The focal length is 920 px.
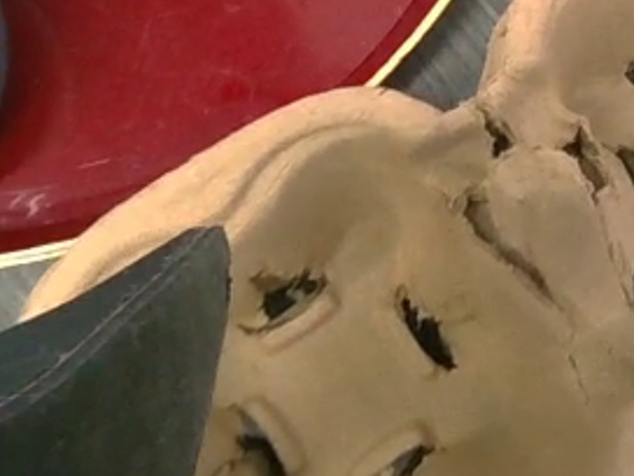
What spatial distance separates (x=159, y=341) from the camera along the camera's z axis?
0.122 m

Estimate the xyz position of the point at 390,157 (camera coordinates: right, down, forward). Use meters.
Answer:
(0.014, -0.015, 0.172)

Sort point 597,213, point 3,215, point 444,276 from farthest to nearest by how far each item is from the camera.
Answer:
point 3,215 → point 444,276 → point 597,213

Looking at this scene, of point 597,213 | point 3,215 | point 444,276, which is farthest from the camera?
point 3,215

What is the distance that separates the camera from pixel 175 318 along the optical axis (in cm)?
12.9

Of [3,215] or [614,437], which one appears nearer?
[614,437]

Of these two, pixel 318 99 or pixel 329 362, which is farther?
pixel 329 362

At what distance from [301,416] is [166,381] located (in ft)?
0.280

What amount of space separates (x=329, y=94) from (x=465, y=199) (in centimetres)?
3.2

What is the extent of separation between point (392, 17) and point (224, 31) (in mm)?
44

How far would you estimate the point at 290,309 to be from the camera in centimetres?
20.7

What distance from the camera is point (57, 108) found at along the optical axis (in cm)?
23.9

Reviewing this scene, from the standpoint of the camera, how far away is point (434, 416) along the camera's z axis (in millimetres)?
203

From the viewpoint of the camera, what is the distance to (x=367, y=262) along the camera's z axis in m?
0.202

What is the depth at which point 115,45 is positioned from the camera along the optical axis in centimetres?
24.1

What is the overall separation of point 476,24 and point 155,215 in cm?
11.7

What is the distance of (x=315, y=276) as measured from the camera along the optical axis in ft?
0.669

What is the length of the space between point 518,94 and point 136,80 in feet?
0.364

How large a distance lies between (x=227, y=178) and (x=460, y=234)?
0.148 feet

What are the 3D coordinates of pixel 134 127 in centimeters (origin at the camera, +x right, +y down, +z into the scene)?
(-4.6, -2.8, 23.8)

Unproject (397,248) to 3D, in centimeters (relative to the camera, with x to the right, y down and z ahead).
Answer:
(1.7, 0.2, 19.5)

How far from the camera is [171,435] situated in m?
0.128
